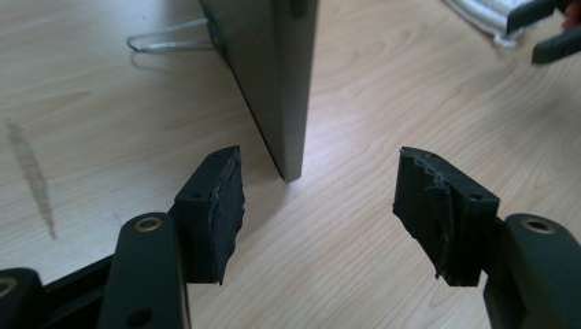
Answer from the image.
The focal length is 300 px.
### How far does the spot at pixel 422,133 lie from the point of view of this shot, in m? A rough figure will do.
0.30 m

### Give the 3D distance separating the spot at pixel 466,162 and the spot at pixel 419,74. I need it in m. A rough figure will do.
0.11 m

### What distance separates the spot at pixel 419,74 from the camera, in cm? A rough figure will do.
33 cm

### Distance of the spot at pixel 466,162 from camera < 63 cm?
yes

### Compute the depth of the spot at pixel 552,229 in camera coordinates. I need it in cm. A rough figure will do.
6 cm

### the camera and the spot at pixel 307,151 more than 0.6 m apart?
no

